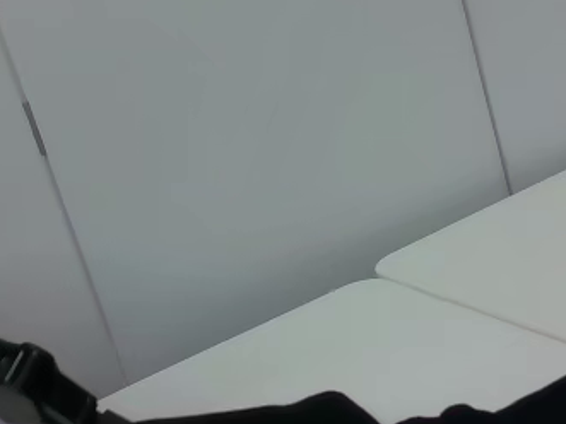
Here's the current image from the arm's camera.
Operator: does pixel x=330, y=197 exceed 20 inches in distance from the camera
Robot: Yes.
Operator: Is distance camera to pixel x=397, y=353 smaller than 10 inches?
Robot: No.
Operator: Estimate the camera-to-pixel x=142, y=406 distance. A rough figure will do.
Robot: About 29 inches.
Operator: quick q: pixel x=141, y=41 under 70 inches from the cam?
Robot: Yes.
